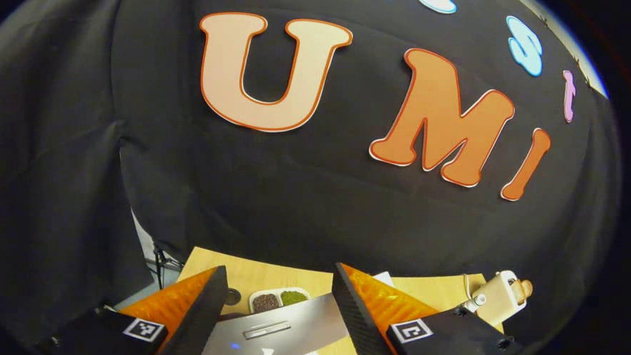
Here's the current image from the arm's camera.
The point at <134, 186> appears at a camera distance of 0.493 metres.
The point at <429, 82> is at a depth of 0.370 metres.
Depth-wise, of the point at <296, 203> and the point at <258, 249>, the nearer is the point at <296, 203>.
The point at <424, 260> and the point at <92, 210> sit about 1.030 metres from each other.
The photo places the point at <424, 260> at a depth of 0.666 metres.
In camera coordinates, the point at <92, 210> has a depth of 0.379 metres.
